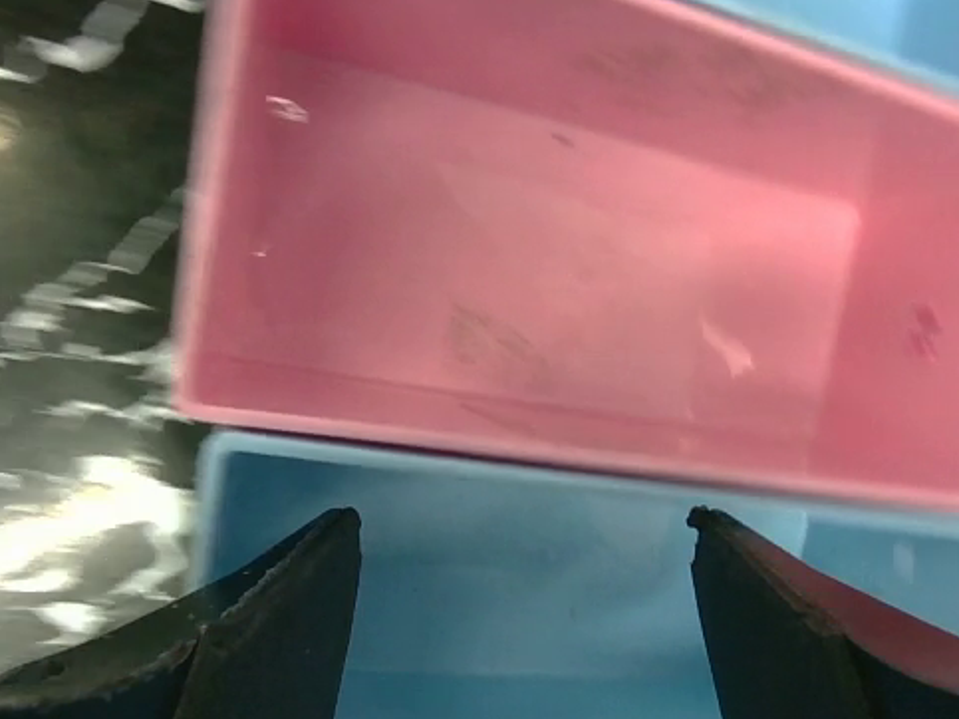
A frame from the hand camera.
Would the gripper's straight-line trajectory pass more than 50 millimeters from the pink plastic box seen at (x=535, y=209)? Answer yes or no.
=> No
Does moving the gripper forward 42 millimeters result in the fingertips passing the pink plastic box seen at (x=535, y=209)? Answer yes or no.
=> No
